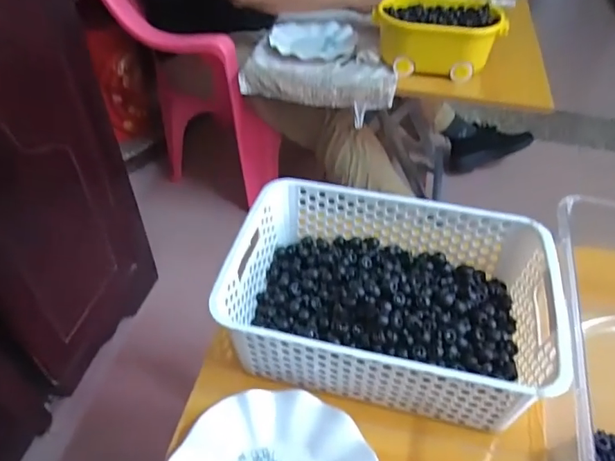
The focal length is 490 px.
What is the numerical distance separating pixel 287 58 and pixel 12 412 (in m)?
0.826

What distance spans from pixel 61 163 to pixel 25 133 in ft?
0.316

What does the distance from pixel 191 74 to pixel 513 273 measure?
1008 millimetres

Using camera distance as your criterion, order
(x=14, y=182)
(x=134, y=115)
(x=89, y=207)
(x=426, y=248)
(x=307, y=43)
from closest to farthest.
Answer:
(x=426, y=248)
(x=14, y=182)
(x=89, y=207)
(x=307, y=43)
(x=134, y=115)

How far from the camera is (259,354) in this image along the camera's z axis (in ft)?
1.490

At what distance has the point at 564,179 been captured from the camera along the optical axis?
161.3 cm

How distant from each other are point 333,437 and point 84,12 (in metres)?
1.274

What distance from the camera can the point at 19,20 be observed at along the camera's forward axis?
0.664 metres

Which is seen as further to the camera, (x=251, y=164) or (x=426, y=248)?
(x=251, y=164)

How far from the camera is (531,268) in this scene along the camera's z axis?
1.656ft

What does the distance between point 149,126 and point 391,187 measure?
0.834m

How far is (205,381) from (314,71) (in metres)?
0.666

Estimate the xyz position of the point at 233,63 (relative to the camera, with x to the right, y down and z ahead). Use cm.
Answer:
(-16.1, -36.6, 106.4)

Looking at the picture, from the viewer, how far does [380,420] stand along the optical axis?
47.0 centimetres

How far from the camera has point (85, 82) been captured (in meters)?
0.826

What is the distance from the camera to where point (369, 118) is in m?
1.190

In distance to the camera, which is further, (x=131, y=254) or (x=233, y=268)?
(x=131, y=254)

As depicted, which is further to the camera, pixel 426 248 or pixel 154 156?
pixel 154 156

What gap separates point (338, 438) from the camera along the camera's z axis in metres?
0.447

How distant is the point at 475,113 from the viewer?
1776 millimetres

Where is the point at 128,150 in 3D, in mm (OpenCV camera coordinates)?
(-551, -246, 1495)

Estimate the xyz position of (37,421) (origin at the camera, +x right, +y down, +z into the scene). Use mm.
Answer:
(-510, 360, 917)

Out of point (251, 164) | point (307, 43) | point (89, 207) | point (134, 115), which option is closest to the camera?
point (89, 207)
